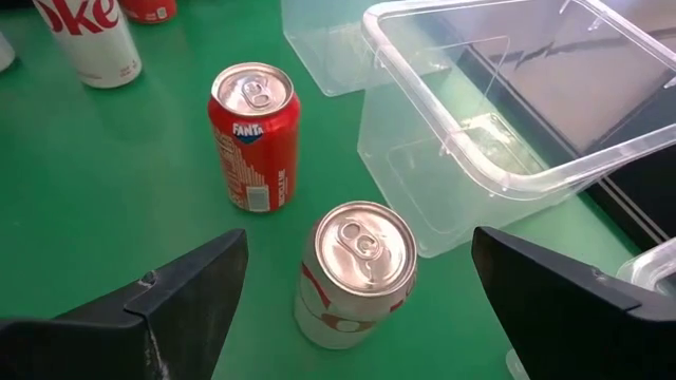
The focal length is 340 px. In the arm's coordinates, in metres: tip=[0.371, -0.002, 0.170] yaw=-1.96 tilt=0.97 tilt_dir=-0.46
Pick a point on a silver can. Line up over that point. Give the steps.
Silver can: at (354, 271)
Where the gripper would land: (339, 320)
Offset right in the picture: about 0.004 m
Offset up in the picture: about 0.018 m
Picture right, in the arm's axes = (cos(yaw), sin(yaw)) = (cos(-1.96), sin(-1.96)) = (-0.379, -0.925)
Picture up, in the arm's axes = (-sin(yaw), cos(yaw)) = (0.925, -0.379)
Move = offset right * picture right + offset up * picture up = 0.004 * (-0.379, -0.925) + 0.018 * (0.925, -0.379) = (0.015, -0.011) m
Goal = tip + move = (0.371, -0.002) + (0.015, -0.011) = (0.386, -0.013) m
Length of the move = sqrt(0.015^2 + (-0.011)^2) = 0.019 m
Lined up before the move (within 0.02 m)? 0.019 < 0.02, so yes
